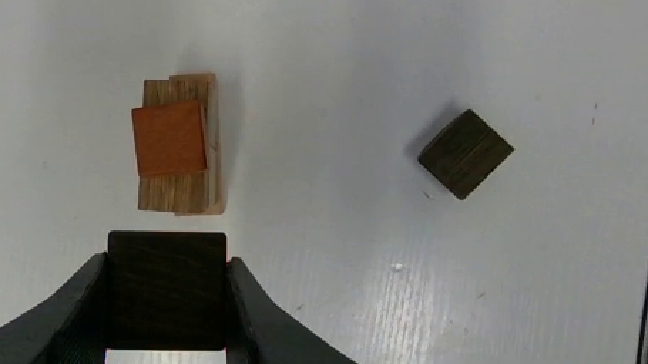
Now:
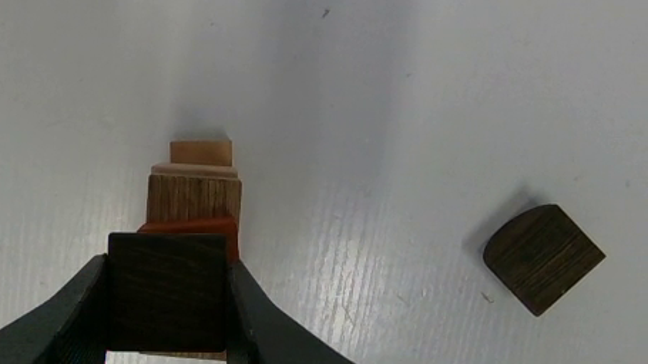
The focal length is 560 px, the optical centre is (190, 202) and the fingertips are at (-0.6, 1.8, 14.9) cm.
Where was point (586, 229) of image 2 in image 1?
[496, 127]
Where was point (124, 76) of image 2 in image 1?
[136, 33]
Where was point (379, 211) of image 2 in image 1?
[335, 127]
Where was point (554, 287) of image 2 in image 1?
[474, 175]
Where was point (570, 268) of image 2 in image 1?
[485, 159]
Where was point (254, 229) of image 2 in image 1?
[234, 147]
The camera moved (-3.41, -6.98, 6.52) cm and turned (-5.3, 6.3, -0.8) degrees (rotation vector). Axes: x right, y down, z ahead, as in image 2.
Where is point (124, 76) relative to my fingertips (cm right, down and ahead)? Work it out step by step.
Match in image 1: (136, 33)
Lens distortion: small
Corrected for the turn = (136, 33) rotated by (5.3, -6.3, 0.8) degrees = (73, -30)
Disparity in y = -30 - 76 = -106 px
Pixels from centre = -30 - 202 = -232 px
Depth = (focal length * move down - pixels from centre * move ahead) / disparity = (560 * (-6.98) - (-232) * 6.52) / (-106) = (-3908.8 - (-1512.64)) / (-106) = -2396.16 / (-106) = 22.6 cm
Right of the camera = (x - centre x) * depth / focal length = (124 - 190) * 22.6 / 560 = -2.7 cm
Down from the camera = (y - centre y) * depth / focal length = (76 - 202) * 22.6 / 560 = -5.1 cm
Offset = (right, down, depth) - fingertips = (-2.7, -5.1, 22.6) - (-0.6, 1.8, 14.9) = (-2.1, -6.9, 7.7) cm
Between the fingers? no
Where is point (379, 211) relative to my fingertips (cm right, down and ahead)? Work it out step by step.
Match in image 1: (335, 127)
Lens distortion: small
Corrected for the turn = (335, 127) rotated by (5.3, -6.3, 0.8) degrees = (274, 77)
Disparity in y = 77 - 211 = -134 px
Pixels from centre = 77 - 202 = -125 px
Depth = (focal length * move down - pixels from centre * move ahead) / disparity = (560 * (-6.98) - (-125) * 6.52) / (-134) = (-3908.8 - (-815)) / (-134) = -3093.8 / (-134) = 23.1 cm
Right of the camera = (x - centre x) * depth / focal length = (379 - 190) * 23.1 / 560 = 7.8 cm
Down from the camera = (y - centre y) * depth / focal length = (211 - 202) * 23.1 / 560 = 0.4 cm
Offset = (right, down, depth) - fingertips = (7.8, 0.4, 23.1) - (-0.6, 1.8, 14.9) = (8.4, -1.4, 8.2) cm
Between the fingers? no
